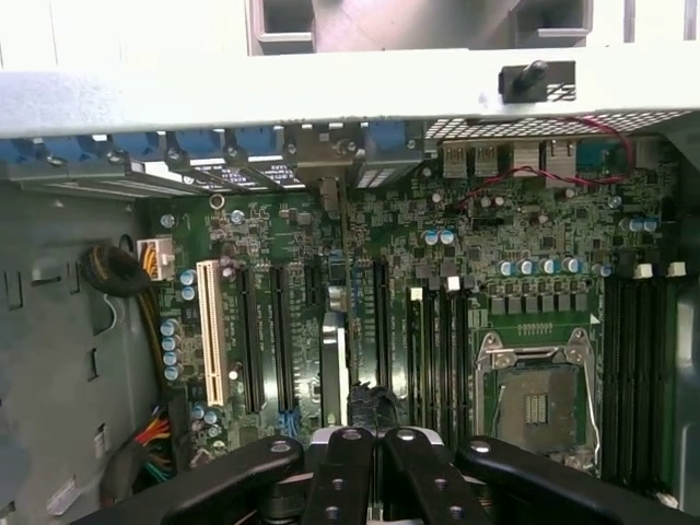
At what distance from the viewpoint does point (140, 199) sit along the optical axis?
0.250 m

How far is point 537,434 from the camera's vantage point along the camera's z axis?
272 millimetres

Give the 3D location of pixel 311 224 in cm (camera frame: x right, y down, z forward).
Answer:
(-2.3, -2.6, 25.8)

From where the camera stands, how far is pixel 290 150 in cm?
14.6

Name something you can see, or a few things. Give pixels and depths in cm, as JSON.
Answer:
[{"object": "motherboard", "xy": [438, 296], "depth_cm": 26.0}]

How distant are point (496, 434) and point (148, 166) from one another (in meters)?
0.248

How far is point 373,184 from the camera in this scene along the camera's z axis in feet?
0.746

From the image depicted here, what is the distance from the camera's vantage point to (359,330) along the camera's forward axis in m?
0.264

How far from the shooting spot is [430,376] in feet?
0.875

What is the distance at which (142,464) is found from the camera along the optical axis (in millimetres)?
220

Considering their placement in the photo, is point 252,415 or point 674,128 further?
point 252,415

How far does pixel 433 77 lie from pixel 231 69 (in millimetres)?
50

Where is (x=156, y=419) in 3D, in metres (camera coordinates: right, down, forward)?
(-0.107, 0.085, 0.238)

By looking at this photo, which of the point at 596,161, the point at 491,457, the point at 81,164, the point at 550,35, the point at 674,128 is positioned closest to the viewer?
the point at 491,457

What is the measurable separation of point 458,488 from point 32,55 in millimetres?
334

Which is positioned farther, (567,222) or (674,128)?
(567,222)

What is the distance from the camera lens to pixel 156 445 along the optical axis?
23.8 centimetres

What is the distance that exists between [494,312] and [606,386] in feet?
0.287
